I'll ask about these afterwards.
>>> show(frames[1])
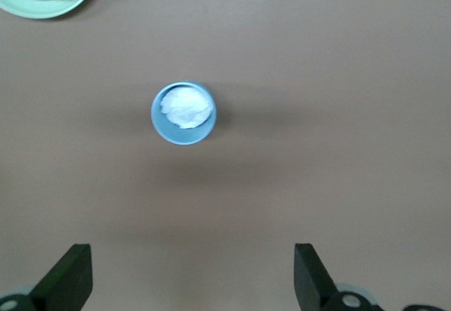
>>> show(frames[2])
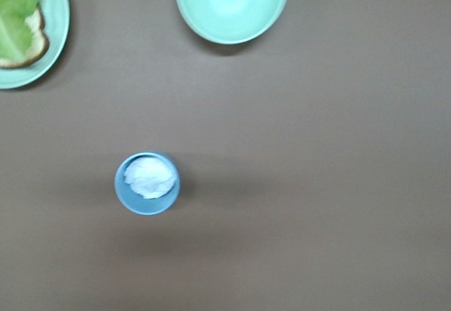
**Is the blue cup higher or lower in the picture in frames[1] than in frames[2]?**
higher

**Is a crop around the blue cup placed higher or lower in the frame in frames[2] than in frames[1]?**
lower

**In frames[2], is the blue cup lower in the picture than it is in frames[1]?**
yes

